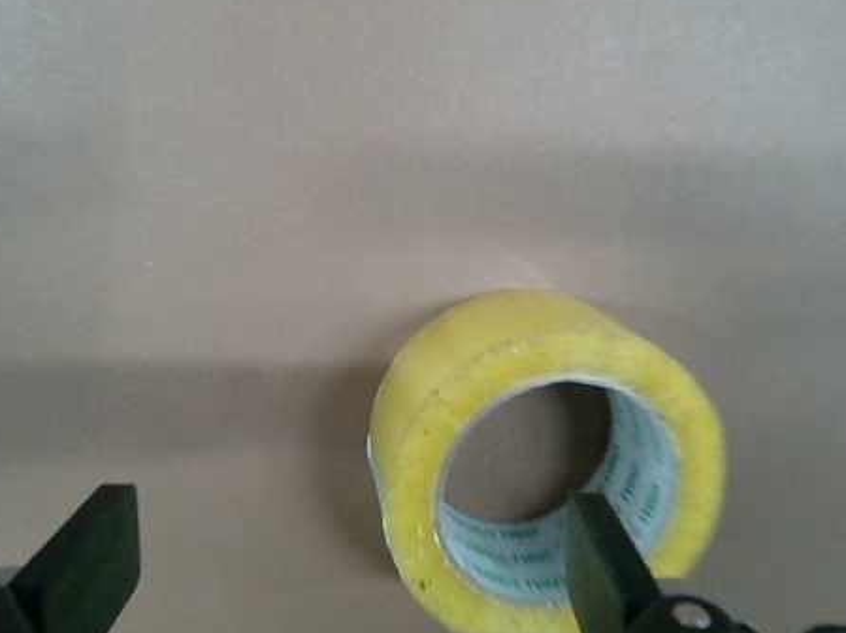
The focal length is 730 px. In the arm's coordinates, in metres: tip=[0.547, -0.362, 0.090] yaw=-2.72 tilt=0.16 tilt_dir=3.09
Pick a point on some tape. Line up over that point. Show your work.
Tape: pixel (547, 468)
Spot straight below the gripper: (332, 390)
Error right in the image ≈ 0.078 m
Error up in the image ≈ -0.035 m
Image right, in the arm's axes = (cos(yaw), sin(yaw)) = (cos(-2.72), sin(-2.72)) = (-0.912, -0.409)
Image up, in the arm's axes = (-sin(yaw), cos(yaw)) = (0.409, -0.912)
Move = error right * image right + error up * image up = 0.078 * (-0.912, -0.409) + (-0.035) * (0.409, -0.912) = (-0.085, 0.000) m
Target = tip + move = (0.547, -0.362) + (-0.085, 0.000) = (0.462, -0.362) m
Length of the move = sqrt((-0.085)^2 + 0.000^2) = 0.085 m
Lined up to begin with (within 0.02 m)? 0.085 >= 0.02, so no
